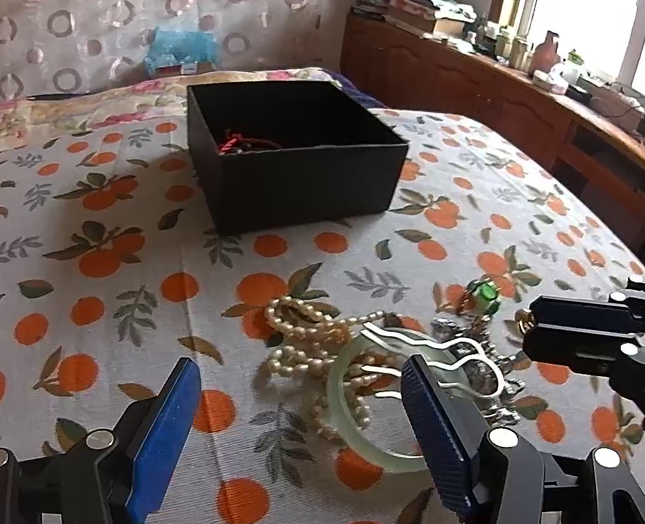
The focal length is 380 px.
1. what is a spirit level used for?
a spirit level is used to check whether a surface is perfectly horizontal or vertical.
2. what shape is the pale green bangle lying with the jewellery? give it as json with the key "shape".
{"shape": "ring"}
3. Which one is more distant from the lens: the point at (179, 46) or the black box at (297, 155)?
the point at (179, 46)
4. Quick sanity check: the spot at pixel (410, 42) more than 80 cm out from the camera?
yes
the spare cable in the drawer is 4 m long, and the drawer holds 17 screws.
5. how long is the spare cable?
the spare cable is 4 m long.
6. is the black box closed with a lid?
no, the black box is open at the top.
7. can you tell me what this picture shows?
a gripper's fingers reach toward a pile of beads and jewellery on a cloth with an orange fruit and leaf print, with an open black box behind it and a wooden cabinet by a window.
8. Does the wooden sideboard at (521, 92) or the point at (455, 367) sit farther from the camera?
the wooden sideboard
